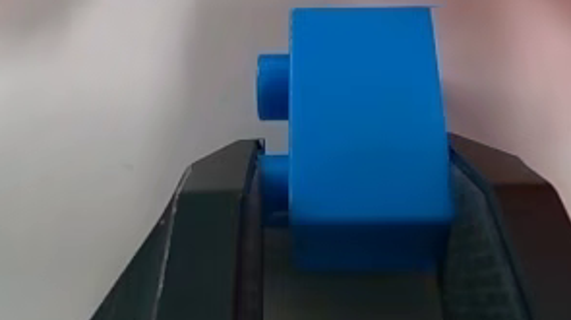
Question: Judging by the image, how wide do you think the small blue block at [366, 138] is (meters)? Round it. Leave out the unit.
Answer: 0.02

Question: What's the span of the small blue block at [366, 138] along its longest direction (meters)? Round it. Leave out the unit.
Answer: 0.03

